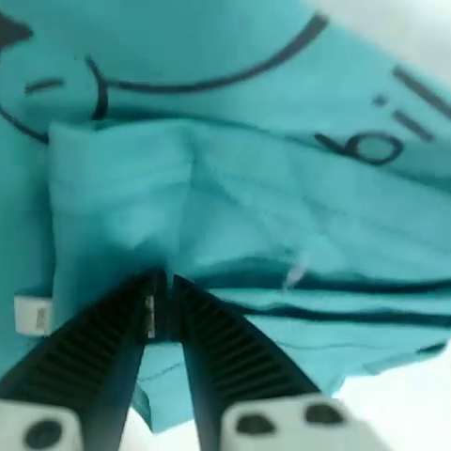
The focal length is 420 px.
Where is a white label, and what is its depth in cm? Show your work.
Location: (32, 310)
Endpoints: (15, 316), (51, 316)
Apparent span = 51 - 15 = 36 px
Real span ≈ 1.1 cm
Depth = focal length * real span / apparent span = 420 * 1.1 / 36 = 12.8 cm
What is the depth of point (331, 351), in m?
0.154
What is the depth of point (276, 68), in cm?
10.4
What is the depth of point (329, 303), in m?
0.141
